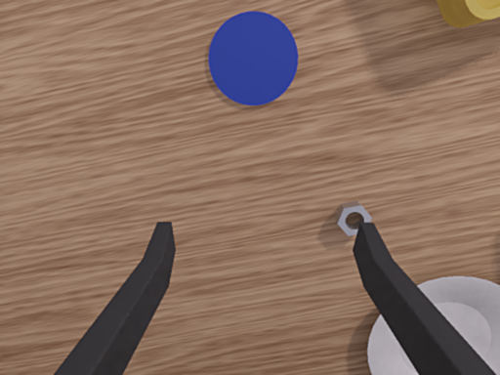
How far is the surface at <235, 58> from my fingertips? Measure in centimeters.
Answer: 27.4 centimeters.
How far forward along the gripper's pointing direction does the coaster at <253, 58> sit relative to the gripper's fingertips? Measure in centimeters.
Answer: 27.2 centimeters.
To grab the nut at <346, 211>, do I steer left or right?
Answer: Right.
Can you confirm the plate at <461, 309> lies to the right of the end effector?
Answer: Yes.
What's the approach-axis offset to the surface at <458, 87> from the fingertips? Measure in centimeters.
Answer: 25.2 centimeters.
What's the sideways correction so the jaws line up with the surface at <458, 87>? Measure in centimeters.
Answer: 20.9 centimeters right.
